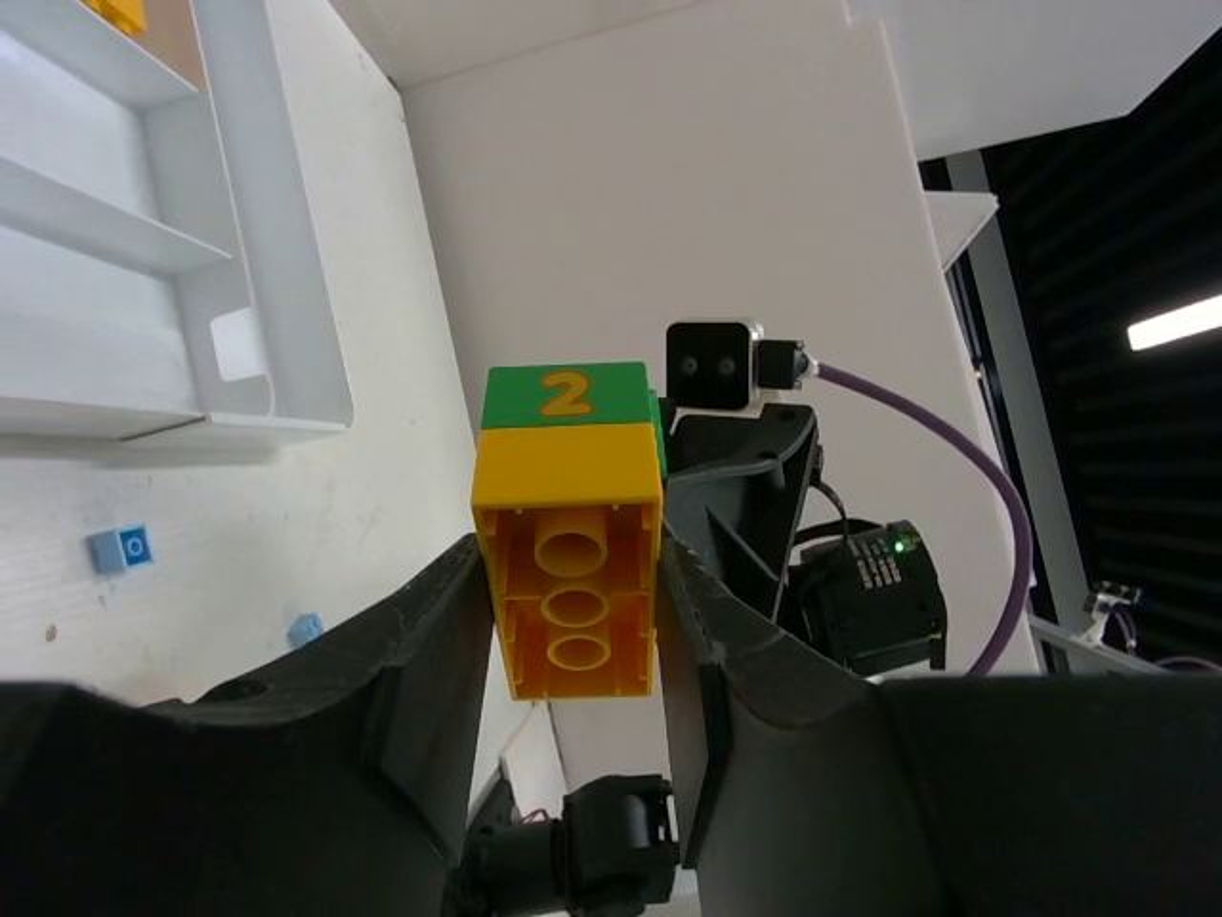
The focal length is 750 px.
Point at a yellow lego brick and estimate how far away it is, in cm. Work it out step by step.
Position in the image: (566, 501)
Edge pixels: (485, 563), (657, 559)
Span in pixels = √((657 − 485)² + (563 − 559)²) = 172 px
True span ≈ 3.0 cm
Depth = focal length × true span ÷ span in pixels = 750 × 3.0 ÷ 172 = 13.1 cm
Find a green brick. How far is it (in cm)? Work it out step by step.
Position in the image: (587, 392)
Edge pixels: (486, 398), (650, 391)
Span in pixels = √((650 − 486)² + (398 − 391)²) = 164 px
True span ≈ 3.0 cm
Depth = focal length × true span ÷ span in pixels = 750 × 3.0 ÷ 164 = 13.7 cm
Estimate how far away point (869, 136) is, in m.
0.81
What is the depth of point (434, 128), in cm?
85.6
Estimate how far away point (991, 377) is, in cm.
336.9
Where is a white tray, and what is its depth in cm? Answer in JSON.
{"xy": [167, 319], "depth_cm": 33.3}
